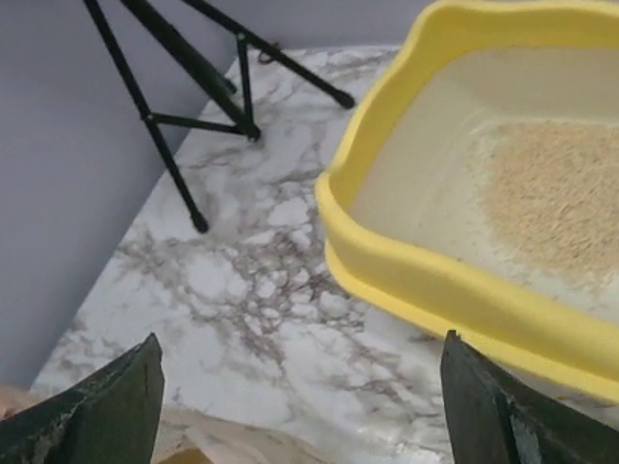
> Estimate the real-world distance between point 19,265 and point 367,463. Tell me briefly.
Roughly 53.5 cm.
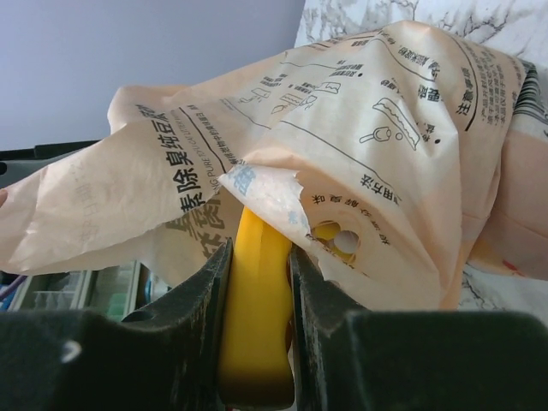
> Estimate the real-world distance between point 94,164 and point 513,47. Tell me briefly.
Roughly 22.8 cm.
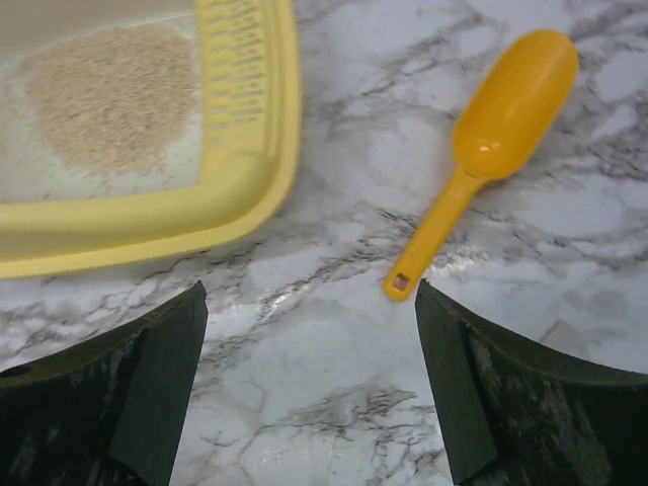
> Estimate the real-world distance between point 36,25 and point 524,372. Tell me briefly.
Roughly 51.6 cm.
